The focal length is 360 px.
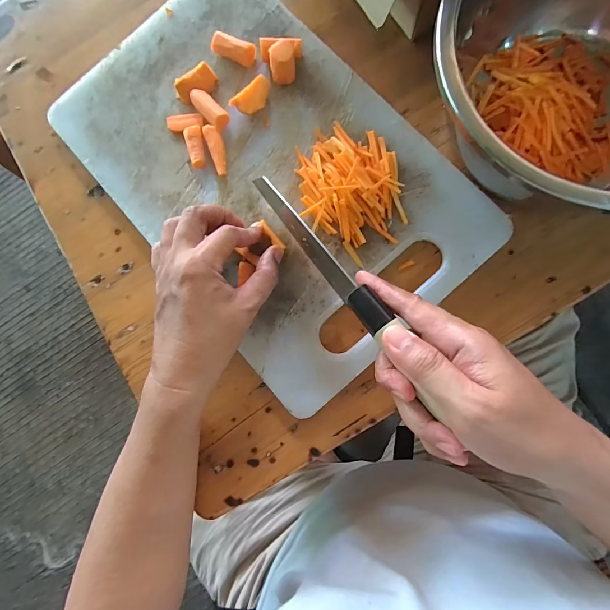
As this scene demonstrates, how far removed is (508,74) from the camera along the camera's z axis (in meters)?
0.318

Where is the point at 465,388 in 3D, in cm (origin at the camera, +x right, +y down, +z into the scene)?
(8.7, 4.5, 19.3)

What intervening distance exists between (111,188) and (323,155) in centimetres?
20.7

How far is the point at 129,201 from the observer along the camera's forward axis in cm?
33.9

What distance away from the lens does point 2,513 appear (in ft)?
3.222

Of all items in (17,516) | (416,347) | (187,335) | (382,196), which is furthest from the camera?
(17,516)

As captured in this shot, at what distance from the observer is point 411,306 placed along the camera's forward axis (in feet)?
0.745

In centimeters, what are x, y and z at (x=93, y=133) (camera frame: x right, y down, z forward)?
(-20.9, -17.0, 35.2)

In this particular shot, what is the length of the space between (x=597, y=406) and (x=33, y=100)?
1.187m

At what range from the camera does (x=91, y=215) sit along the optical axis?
0.358 metres

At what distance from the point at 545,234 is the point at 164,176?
35.0 centimetres

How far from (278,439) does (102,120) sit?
1.157 ft

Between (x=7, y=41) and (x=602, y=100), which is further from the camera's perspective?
(x=7, y=41)

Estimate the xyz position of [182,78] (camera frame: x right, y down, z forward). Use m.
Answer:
(-0.114, -0.211, 0.332)

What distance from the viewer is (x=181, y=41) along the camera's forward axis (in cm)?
36.0

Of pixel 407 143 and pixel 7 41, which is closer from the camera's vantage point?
pixel 407 143

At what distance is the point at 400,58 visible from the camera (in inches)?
13.53

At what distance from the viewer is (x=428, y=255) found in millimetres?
317

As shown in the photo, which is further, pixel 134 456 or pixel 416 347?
pixel 134 456

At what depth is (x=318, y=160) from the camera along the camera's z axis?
31.9 centimetres

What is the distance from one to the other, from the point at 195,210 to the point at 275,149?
4.12 inches

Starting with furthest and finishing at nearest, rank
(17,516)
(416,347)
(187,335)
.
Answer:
(17,516), (187,335), (416,347)

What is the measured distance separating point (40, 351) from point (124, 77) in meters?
0.938
